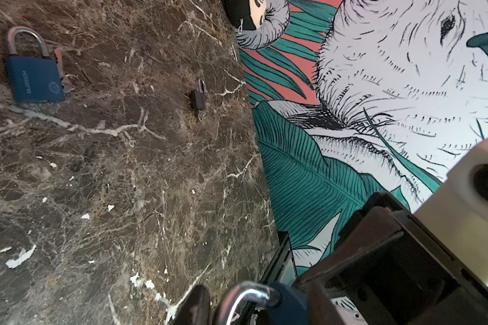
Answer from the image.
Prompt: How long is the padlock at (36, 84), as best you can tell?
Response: 6.5 cm

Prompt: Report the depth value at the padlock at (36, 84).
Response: 23.5 cm

